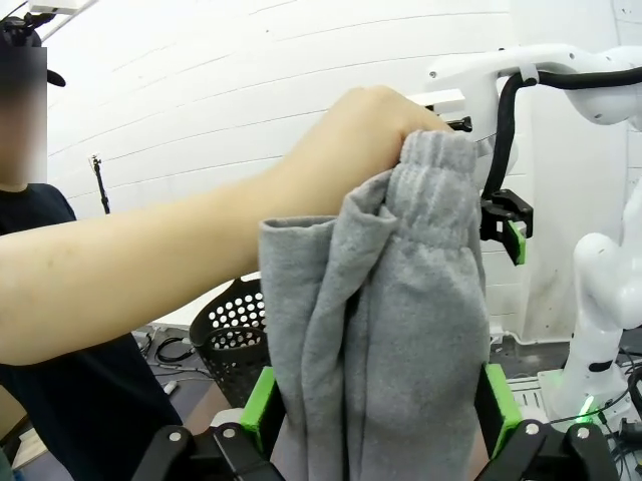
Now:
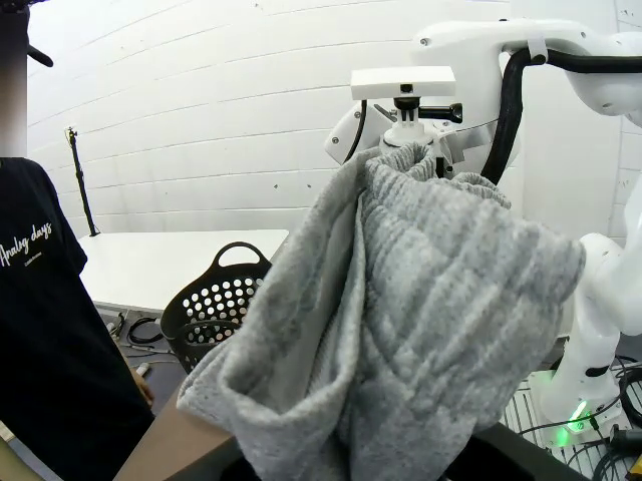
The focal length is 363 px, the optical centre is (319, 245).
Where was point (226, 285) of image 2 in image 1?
[248, 298]
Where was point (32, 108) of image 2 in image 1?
[55, 136]
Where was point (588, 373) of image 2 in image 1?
[591, 368]
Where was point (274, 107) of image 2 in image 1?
[290, 130]
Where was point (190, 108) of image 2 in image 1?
[209, 134]
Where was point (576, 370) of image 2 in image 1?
[581, 366]
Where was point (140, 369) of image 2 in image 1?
[168, 387]
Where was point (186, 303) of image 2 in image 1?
[212, 315]
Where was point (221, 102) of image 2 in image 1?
[239, 127]
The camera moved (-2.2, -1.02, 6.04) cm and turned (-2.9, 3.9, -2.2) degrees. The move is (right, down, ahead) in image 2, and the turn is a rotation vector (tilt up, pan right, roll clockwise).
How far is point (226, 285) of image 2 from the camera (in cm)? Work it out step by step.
In image 1: (248, 298)
Lens distortion: small
Corrected for the turn = (248, 298) rotated by (2.9, -3.9, 2.2) degrees = (221, 277)
Shift in y = 277 - 285 = -8 px, too small to triangulate
Depth ~ 68.6 cm
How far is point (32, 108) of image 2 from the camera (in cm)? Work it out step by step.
In image 1: (55, 136)
Lens distortion: too large to triangulate
Depth ~ 186.3 cm
